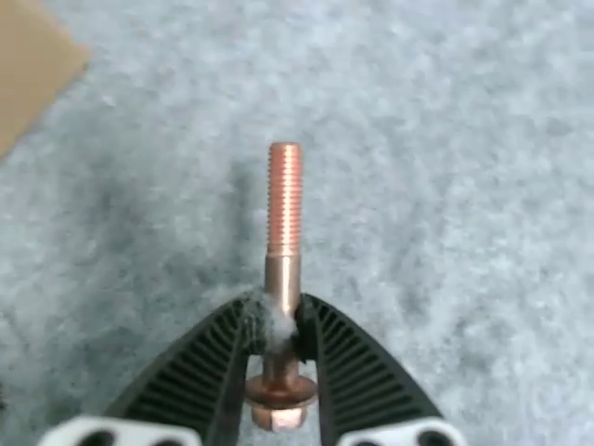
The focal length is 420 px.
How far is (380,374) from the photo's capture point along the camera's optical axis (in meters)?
0.091

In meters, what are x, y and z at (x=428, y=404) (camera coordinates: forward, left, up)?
(0.083, -0.024, -0.036)

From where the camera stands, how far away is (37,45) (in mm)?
155

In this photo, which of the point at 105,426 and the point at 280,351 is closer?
the point at 105,426

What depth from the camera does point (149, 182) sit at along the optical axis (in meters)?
0.170

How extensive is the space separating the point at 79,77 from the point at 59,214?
59 mm

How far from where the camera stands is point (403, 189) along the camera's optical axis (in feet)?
0.494

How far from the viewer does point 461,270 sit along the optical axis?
144 millimetres

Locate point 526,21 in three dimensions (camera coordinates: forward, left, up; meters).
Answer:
(0.149, -0.078, 0.071)

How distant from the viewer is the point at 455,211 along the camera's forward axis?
0.146 m

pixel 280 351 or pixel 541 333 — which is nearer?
pixel 280 351

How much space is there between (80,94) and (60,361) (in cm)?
11.2

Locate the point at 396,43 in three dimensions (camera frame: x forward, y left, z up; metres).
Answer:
(0.157, -0.033, 0.067)

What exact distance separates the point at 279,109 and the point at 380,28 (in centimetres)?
4.8

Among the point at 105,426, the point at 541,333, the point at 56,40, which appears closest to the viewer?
the point at 105,426

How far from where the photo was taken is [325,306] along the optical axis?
11.7cm

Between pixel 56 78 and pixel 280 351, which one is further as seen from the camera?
pixel 56 78

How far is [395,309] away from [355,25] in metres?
0.108

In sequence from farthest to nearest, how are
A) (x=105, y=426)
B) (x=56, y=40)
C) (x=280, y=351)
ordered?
(x=56, y=40) → (x=280, y=351) → (x=105, y=426)

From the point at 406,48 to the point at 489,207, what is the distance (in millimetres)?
66

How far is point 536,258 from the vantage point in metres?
0.140

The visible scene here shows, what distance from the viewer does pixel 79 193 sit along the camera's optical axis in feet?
0.580

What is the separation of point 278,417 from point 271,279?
36mm
